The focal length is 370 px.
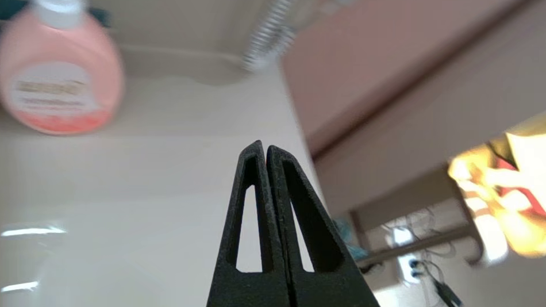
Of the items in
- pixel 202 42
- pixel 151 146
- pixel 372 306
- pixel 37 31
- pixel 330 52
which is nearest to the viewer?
pixel 372 306

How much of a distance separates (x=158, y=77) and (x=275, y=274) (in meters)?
0.434

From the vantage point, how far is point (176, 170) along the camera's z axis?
42.2 centimetres

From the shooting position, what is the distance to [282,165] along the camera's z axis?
119mm

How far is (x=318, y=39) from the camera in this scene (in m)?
0.607

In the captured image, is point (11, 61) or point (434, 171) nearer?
point (11, 61)

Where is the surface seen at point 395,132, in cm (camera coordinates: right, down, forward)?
(26.3, -4.5, 83.7)

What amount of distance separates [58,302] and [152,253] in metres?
0.096

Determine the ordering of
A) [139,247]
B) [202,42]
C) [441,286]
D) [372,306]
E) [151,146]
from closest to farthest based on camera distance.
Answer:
[372,306]
[139,247]
[151,146]
[202,42]
[441,286]

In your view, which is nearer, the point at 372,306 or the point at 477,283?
the point at 372,306

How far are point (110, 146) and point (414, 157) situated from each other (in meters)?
0.618

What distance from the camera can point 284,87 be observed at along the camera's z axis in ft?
1.842

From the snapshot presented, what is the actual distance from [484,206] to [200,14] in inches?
23.69

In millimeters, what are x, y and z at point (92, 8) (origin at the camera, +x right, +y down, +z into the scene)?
(-204, -164, 406)

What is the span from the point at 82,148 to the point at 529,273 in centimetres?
248.7

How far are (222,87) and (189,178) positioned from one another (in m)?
0.149

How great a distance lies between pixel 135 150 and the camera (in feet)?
1.342

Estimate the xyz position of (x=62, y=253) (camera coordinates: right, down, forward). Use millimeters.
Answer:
(-202, 96, 329)

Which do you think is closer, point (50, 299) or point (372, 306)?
point (372, 306)

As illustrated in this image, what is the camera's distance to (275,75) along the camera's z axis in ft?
1.857

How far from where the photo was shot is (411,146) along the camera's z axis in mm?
803

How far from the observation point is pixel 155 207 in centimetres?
39.1

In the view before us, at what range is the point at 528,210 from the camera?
0.712 m
